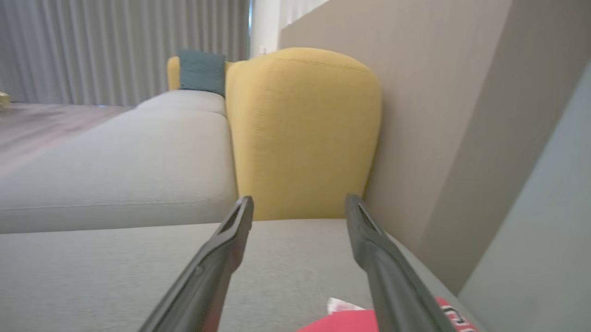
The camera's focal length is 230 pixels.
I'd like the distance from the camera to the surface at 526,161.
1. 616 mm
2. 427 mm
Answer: 2
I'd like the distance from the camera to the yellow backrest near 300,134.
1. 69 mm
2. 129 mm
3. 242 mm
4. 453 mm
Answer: 4
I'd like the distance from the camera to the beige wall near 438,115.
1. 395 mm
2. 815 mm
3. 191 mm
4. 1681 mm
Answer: 1
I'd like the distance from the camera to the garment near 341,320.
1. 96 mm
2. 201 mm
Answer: 2
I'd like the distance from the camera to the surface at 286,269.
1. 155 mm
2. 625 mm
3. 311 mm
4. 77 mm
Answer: 3
